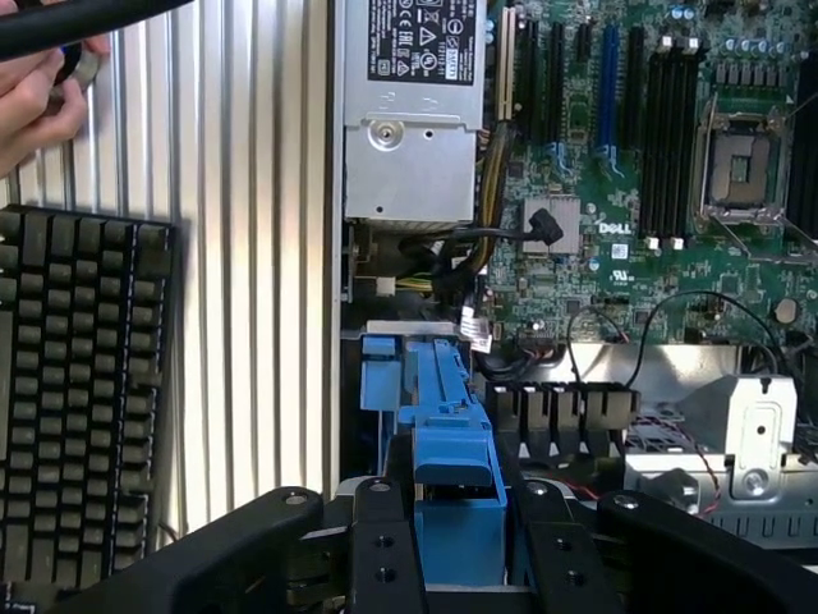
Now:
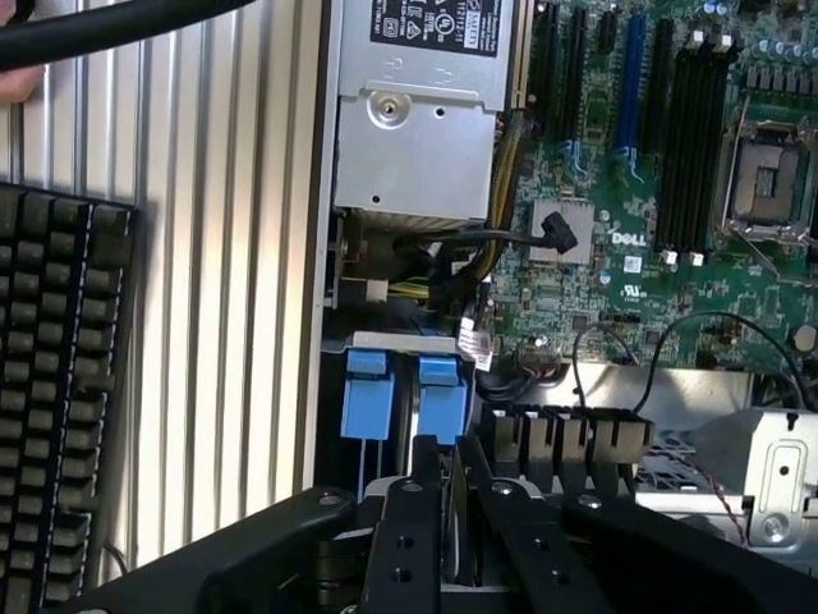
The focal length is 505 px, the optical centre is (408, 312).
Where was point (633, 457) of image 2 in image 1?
[622, 423]
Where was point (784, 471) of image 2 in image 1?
[761, 430]
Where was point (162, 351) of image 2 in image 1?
[201, 350]
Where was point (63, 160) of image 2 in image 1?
[108, 187]
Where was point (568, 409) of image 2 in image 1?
[563, 384]
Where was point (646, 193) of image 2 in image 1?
[628, 186]
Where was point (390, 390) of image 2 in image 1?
[400, 369]
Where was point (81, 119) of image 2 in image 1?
[121, 150]
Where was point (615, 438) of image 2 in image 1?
[605, 407]
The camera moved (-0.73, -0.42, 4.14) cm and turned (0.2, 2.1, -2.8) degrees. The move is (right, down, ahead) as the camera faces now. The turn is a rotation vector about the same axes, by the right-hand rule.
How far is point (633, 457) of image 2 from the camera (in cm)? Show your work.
Match in image 1: (622, 423)
Lens distortion: small
Corrected for the turn = (622, 423) rotated by (-0.2, -2.1, 2.8) degrees = (595, 433)
Disparity in x = 595 − 633 = -38 px
Pixels from centre = 595 − 408 = 187 px
Depth = (focal length × move right − pixels from centre × move ahead) ÷ disparity = (505 × (-0.73) − 187 × 4.14) ÷ (-38) = (-368.65 − 774.18) ÷ (-38) = -1142.83 ÷ (-38) = 30.1 cm
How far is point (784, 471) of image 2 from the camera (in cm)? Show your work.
Match in image 1: (761, 430)
Lens distortion: small
Corrected for the turn = (761, 430) rotated by (-0.2, -2.1, 2.8) degrees = (728, 445)
Disparity in x = 728 − 784 = -56 px
Pixels from centre = 728 − 408 = 320 px
Depth = (focal length × move right − pixels from centre × move ahead) ÷ disparity = (505 × (-0.73) − 320 × 4.14) ÷ (-56) = (-368.65 − 1324.8) ÷ (-56) = -1693.45 ÷ (-56) = 30.2 cm
